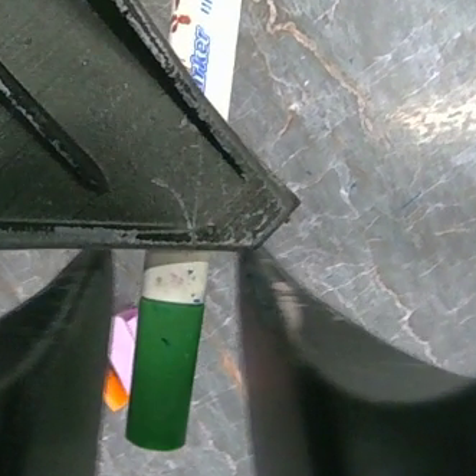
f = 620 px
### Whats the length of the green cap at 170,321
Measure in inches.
It's 1.2 in long.

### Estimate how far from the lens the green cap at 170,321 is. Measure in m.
It's roughly 0.119 m from the lens.

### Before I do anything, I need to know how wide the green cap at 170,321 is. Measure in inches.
0.5 in or so.

